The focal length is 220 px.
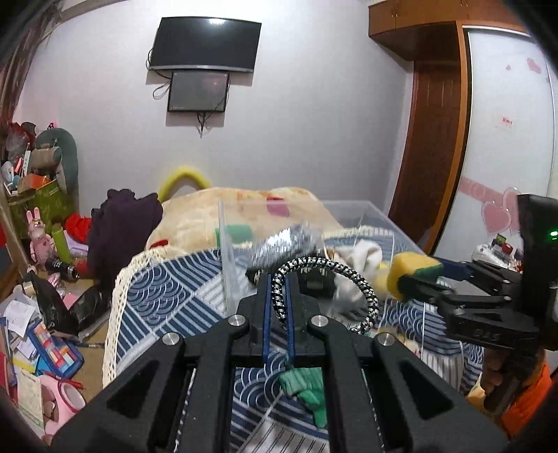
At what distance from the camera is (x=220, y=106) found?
1.243 m

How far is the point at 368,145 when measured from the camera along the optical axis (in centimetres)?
191.1

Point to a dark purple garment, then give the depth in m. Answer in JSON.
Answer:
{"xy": [118, 237], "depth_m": 0.537}

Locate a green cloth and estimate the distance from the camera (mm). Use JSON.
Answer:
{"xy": [303, 387], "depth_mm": 155}

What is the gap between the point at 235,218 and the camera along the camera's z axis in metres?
0.304

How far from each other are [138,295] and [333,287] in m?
0.228

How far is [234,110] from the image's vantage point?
4.444ft

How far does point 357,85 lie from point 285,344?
2102 mm

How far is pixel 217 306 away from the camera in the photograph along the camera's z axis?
9.13 inches

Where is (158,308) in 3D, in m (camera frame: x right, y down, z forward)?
(-0.143, 0.097, 0.210)

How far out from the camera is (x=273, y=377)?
0.171m

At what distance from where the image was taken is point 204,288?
250 millimetres

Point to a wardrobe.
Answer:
[505,139]

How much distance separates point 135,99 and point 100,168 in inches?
21.91

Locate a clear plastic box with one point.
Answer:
(243,251)

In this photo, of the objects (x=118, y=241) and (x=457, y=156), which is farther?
(x=457, y=156)

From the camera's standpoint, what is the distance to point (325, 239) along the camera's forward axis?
1.209ft

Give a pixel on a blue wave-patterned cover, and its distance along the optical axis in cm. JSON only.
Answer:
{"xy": [167, 296], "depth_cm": 22.6}

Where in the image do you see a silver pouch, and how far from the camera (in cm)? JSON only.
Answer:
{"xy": [282, 244], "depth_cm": 22.3}

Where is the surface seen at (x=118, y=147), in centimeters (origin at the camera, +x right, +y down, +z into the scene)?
(-114.1, -55.3, 112.0)

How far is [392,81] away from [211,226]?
233.9cm

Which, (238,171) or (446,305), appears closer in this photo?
(446,305)

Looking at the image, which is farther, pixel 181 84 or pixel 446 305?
pixel 181 84
